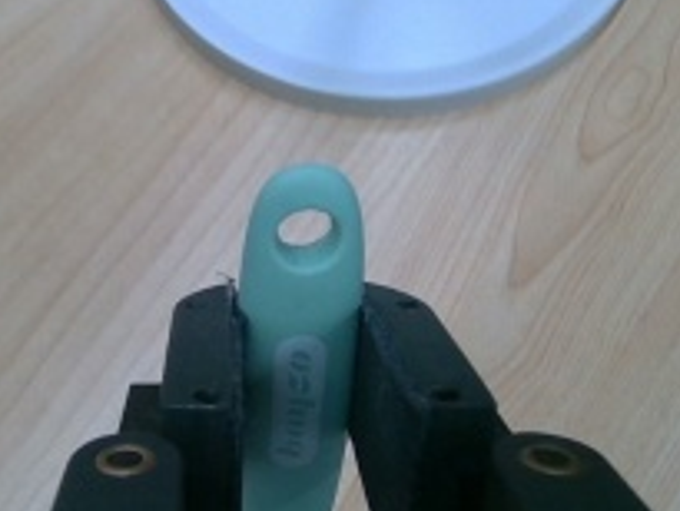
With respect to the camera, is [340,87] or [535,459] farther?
[340,87]

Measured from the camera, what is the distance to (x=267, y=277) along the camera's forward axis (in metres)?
0.097

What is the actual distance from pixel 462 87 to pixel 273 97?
0.230 ft

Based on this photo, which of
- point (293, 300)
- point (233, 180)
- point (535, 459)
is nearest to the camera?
point (535, 459)

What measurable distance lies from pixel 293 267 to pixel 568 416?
0.179m

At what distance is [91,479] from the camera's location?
0.065 meters

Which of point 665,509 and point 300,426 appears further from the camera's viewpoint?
point 665,509

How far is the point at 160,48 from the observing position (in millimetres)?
289

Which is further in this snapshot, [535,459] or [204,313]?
[204,313]

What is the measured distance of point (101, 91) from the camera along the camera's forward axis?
0.281 meters

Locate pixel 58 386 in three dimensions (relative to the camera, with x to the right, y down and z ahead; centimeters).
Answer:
(-9.9, 4.6, 24.0)

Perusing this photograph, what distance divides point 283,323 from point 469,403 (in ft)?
0.101

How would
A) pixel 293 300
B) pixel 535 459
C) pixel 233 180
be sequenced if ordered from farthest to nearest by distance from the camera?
1. pixel 233 180
2. pixel 293 300
3. pixel 535 459

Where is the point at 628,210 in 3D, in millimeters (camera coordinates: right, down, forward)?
(100, -15, 275)

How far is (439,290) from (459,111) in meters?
0.072

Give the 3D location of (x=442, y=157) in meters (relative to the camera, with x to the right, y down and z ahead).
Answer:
(0.037, -0.036, 0.279)

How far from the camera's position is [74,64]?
0.933 ft

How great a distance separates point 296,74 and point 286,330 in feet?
0.631

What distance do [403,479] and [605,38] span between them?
10.19 inches

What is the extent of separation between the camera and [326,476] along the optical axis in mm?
117

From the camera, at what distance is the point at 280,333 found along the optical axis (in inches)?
3.97

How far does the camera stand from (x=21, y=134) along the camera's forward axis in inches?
10.73

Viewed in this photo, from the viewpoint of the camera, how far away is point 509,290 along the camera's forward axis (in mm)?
262
